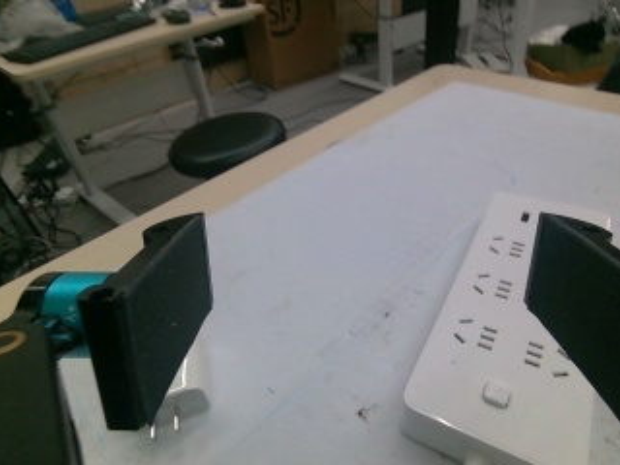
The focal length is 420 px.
- In terms of distance to the camera, which is greater: point (276,49) or point (390,252)?
- The more distant is point (276,49).
- Report the depth value at point (155,421).
- Its depth is about 10.1 inches.
- Find the distance between point (309,326) and the camera.
- Its depth is about 11.8 inches.
- Report the depth value at point (527,72).
- Maybe 85.6 inches.
- Let me know the depth of point (115,159).
- About 83.1 inches from the camera.
- Camera distance of point (527,252)?
- Depth: 11.3 inches.
- how far point (155,421) from point (309,326)
- About 4.4 inches, straight-line.
